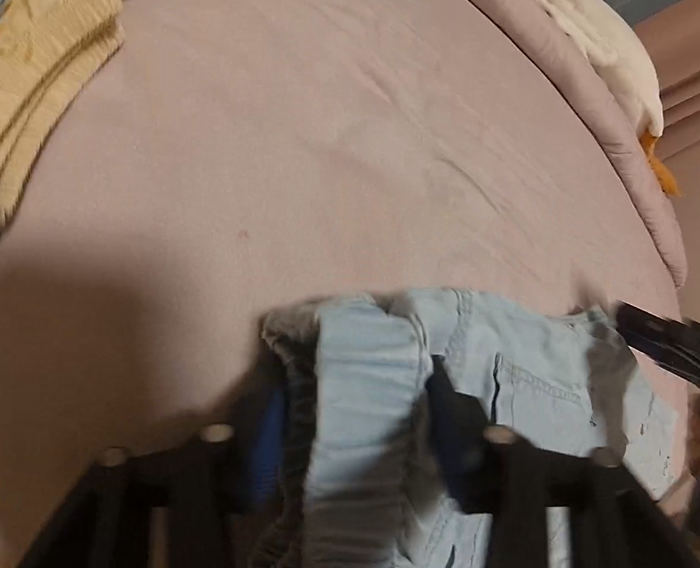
The z-distance from the camera to point [381, 337] is 11.0 centimetres.
From the look of it, point [401, 127] is 20.0 centimetres from the camera.
Between point [94, 321] and point [273, 285], the distance is 6.5 centimetres.
Point [147, 369] lies at a distance from point [485, 65] of about 41.2 centimetres.
The camera is separated from point [94, 321] by 9.2 centimetres.
